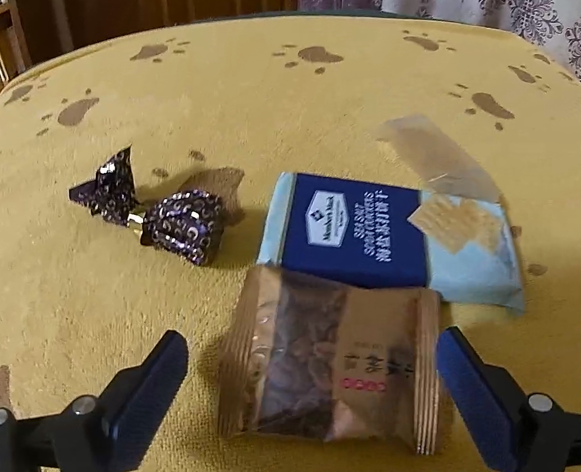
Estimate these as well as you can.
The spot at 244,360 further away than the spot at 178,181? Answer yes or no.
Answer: No.
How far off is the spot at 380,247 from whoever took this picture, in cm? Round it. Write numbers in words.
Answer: Fourteen centimetres.
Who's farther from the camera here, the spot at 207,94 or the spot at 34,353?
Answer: The spot at 207,94.
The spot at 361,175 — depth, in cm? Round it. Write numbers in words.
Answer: Nineteen centimetres.
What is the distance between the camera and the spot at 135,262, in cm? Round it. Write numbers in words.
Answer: Fifteen centimetres.
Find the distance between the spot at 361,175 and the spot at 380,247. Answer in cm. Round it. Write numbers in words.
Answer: Six centimetres.
